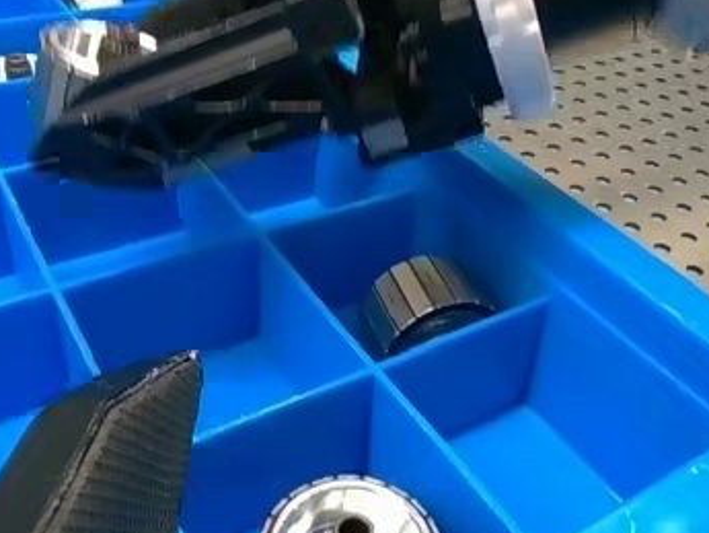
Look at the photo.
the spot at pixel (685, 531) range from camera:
128 mm
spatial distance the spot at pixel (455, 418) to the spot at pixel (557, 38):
95 mm
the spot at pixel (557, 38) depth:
163 mm
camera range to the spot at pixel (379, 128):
172 mm
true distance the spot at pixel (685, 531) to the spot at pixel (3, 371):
153 mm
